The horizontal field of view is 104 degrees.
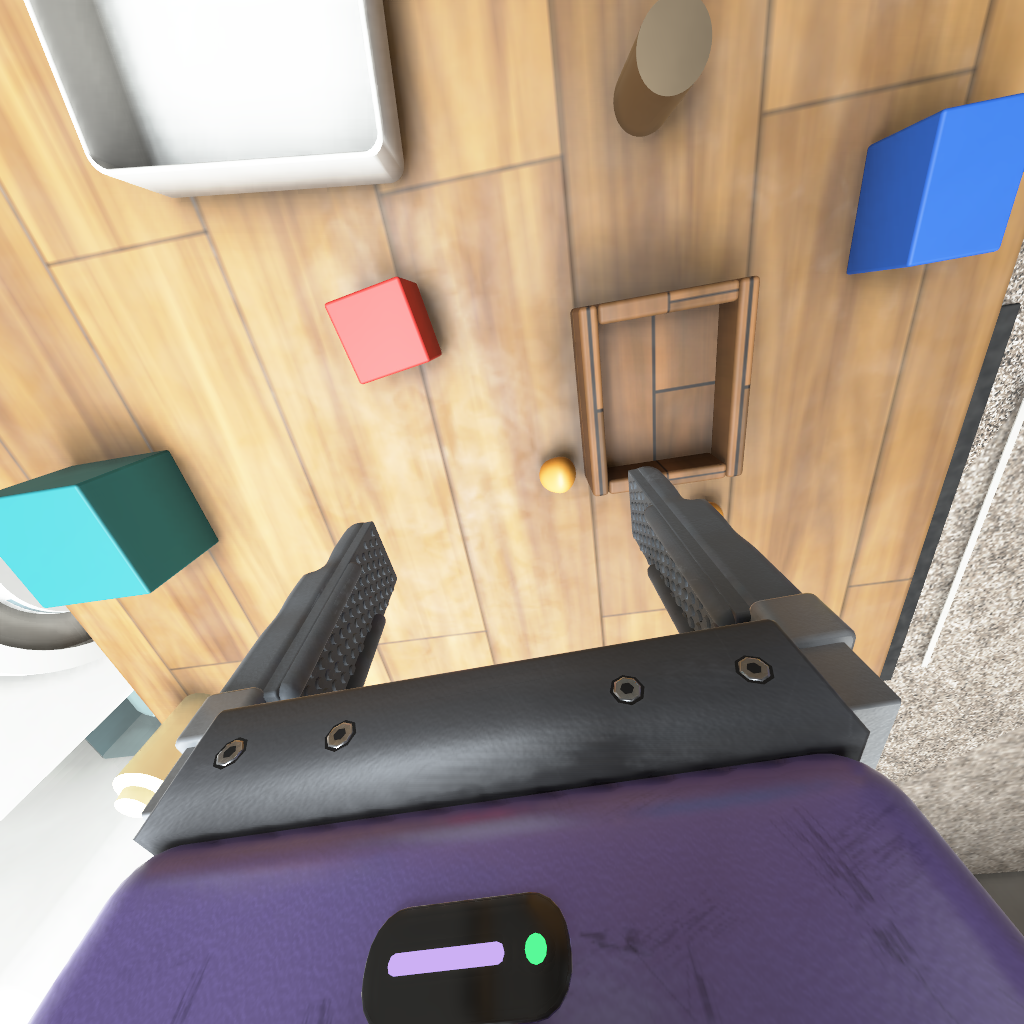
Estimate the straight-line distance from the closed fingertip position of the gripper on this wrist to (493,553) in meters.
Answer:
0.227

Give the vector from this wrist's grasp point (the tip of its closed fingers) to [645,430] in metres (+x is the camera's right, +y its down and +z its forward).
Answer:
(0.106, -0.069, 0.157)

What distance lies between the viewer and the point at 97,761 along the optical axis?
1.073 meters

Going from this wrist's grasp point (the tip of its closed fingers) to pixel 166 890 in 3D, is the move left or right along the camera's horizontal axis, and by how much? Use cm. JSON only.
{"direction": "left", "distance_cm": 3.7}

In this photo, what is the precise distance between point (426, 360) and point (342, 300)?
0.058 metres

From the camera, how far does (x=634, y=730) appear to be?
0.052 m

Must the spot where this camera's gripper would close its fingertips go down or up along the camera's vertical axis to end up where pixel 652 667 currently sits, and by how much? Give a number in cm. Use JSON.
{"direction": "down", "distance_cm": 1.7}

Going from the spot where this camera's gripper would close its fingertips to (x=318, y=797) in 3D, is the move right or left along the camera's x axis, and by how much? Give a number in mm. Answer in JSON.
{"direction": "left", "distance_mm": 23}

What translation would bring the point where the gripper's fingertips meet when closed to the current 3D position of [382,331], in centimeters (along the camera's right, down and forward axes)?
(-7.8, -11.8, 9.5)

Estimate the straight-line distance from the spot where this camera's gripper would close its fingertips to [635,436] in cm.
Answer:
19.8

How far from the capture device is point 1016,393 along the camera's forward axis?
42.62 inches

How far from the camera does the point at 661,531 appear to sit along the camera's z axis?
10.9cm

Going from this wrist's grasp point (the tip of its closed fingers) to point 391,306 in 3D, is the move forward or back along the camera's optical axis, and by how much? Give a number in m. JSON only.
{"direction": "forward", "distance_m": 0.089}

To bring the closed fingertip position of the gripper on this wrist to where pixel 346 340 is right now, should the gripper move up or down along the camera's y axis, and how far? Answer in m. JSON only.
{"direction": "up", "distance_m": 0.114}

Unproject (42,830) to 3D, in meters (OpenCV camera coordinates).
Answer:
(-1.085, 0.736, 0.925)

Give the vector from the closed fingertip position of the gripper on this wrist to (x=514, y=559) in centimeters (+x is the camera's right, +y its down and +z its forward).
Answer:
(0.5, 3.9, 22.7)

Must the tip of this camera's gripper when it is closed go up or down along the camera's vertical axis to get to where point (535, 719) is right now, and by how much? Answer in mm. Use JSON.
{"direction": "down", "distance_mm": 23}

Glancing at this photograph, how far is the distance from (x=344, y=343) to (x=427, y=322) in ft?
0.196

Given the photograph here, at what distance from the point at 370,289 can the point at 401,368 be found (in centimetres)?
4.7

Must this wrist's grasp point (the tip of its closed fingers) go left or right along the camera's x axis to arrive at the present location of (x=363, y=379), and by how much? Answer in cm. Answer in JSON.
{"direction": "left", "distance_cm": 9.4}
